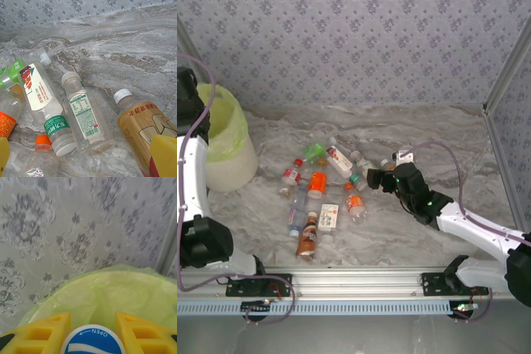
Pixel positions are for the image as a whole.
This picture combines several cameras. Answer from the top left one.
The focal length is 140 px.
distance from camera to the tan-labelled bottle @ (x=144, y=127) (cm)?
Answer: About 18.8 centimeters.
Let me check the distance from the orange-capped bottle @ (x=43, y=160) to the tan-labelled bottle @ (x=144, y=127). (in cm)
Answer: Roughly 15.8 centimeters in a straight line.
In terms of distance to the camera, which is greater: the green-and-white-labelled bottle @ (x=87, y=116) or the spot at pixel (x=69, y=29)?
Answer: I'd go with the spot at pixel (x=69, y=29).
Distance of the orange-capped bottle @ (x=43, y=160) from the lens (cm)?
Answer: Depth: 21.7 centimeters.
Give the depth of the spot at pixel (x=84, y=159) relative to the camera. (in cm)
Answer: The camera is 24.2 centimeters from the spot at pixel (x=84, y=159).
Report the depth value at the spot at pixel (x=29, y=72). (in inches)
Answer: Approximately 11.7 inches.
